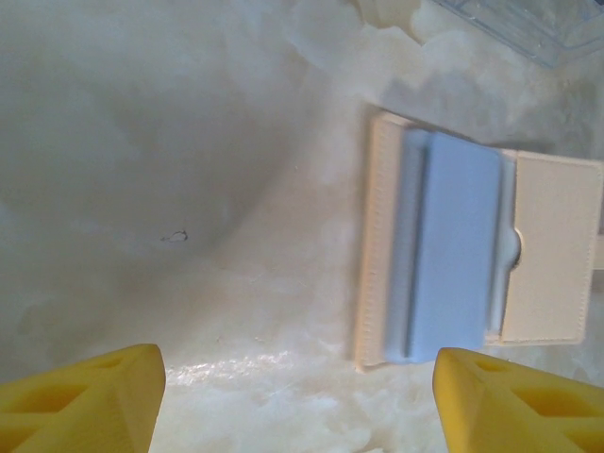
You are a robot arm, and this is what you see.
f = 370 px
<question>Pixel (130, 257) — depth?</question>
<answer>10.6cm</answer>
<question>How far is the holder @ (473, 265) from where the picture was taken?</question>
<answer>17.5cm</answer>
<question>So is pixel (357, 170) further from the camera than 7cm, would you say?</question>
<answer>yes</answer>
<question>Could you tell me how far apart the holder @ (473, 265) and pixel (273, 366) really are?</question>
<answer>10.6cm</answer>
